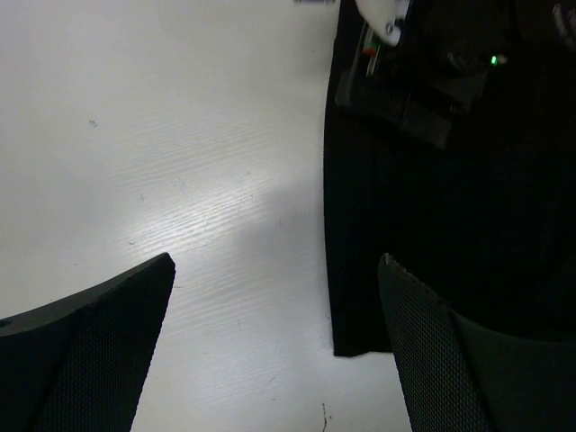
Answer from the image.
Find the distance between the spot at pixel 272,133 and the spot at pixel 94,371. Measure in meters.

About 0.271 meters.

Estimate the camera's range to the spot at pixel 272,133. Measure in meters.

It's about 0.330 meters away.

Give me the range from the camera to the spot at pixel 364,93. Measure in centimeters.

The spot at pixel 364,93 sits about 22.4 centimeters away.

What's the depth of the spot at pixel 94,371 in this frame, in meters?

Approximately 0.089 meters.

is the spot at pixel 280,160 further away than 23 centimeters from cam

Yes.

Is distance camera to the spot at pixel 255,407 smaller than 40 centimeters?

Yes.

